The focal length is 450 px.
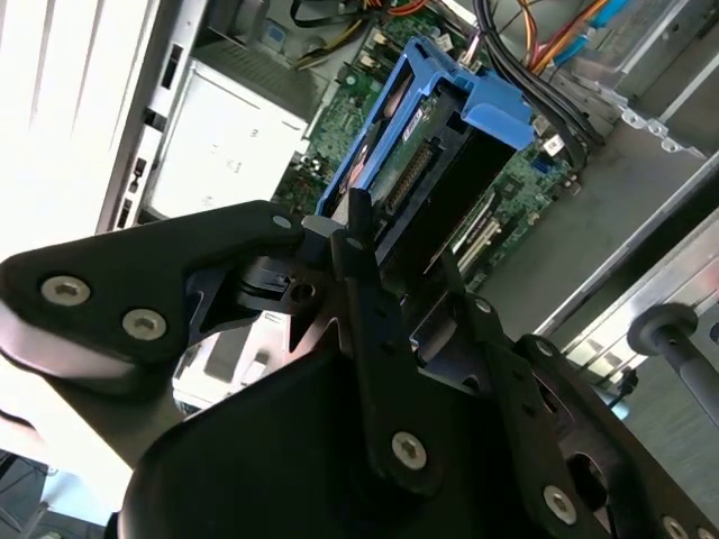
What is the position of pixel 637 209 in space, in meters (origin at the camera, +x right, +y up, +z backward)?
(0.218, 0.045, -0.345)

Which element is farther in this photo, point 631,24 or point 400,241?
point 631,24

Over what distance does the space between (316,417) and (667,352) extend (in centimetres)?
59.6

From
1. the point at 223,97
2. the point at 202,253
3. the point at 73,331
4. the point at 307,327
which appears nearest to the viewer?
the point at 73,331

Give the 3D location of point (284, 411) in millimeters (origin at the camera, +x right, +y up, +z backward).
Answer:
(-12, -23, -70)

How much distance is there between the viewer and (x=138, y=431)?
0.213 ft

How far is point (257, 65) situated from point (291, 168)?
13.2cm

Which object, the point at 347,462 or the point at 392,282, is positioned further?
the point at 392,282

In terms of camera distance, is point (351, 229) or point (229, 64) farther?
point (229, 64)

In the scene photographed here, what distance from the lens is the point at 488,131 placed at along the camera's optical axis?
11.8 centimetres

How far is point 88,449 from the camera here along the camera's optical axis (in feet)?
0.212

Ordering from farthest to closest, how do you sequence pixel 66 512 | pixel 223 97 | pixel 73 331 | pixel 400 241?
1. pixel 66 512
2. pixel 223 97
3. pixel 400 241
4. pixel 73 331

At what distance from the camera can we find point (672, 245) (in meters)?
0.304

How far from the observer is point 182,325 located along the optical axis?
0.073m

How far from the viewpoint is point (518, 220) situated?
0.468 m

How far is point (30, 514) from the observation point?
219.5 cm

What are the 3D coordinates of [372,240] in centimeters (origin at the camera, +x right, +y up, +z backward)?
(0.4, 0.7, -12.2)

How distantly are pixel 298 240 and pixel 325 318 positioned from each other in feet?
0.078

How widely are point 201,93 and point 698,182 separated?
324 mm

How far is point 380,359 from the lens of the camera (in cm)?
8.0

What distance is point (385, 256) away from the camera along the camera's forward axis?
139mm

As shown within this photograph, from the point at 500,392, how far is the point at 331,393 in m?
0.035

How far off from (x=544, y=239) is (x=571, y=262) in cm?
5.8
